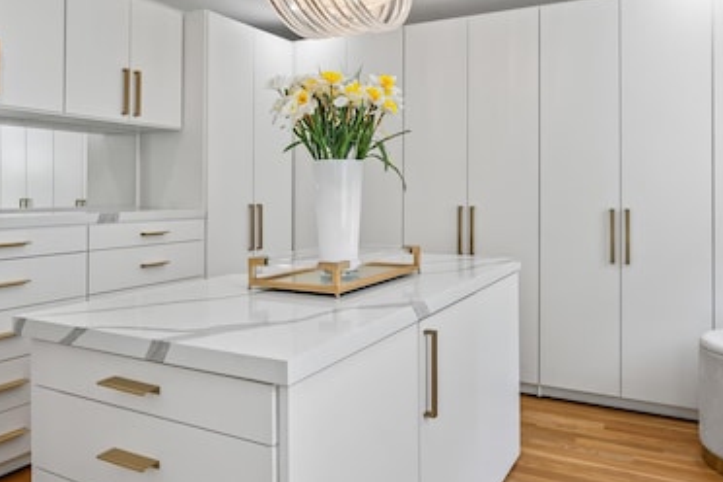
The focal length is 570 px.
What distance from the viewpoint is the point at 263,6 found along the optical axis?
383 centimetres

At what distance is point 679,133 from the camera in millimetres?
2855

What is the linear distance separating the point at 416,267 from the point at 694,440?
180cm

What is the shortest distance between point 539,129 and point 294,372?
2.62 metres

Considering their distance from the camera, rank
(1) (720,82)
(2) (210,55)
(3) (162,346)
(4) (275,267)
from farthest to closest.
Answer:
(2) (210,55) → (1) (720,82) → (4) (275,267) → (3) (162,346)

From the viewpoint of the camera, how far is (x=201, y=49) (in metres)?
3.37

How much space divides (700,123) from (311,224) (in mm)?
2550

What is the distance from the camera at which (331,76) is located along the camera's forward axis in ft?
5.20

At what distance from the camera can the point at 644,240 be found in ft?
9.78

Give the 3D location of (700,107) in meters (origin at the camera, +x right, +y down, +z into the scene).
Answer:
(1.75, -0.69, 2.79)

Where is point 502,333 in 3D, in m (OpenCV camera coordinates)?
(0.54, 0.35, 2.19)

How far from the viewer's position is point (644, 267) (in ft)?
9.82

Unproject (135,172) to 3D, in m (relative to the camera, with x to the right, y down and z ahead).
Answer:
(-1.39, -0.44, 3.60)

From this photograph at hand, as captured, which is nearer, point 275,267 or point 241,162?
point 275,267

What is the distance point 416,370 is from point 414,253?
1.87ft

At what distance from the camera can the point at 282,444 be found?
104cm

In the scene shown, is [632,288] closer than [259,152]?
Yes

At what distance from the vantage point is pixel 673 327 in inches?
116

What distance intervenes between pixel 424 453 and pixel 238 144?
255cm

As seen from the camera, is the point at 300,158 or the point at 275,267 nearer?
the point at 275,267

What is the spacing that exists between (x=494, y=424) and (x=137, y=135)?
8.87 ft

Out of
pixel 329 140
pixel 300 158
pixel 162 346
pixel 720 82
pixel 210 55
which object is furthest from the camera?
pixel 300 158

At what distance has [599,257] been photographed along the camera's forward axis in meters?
3.11
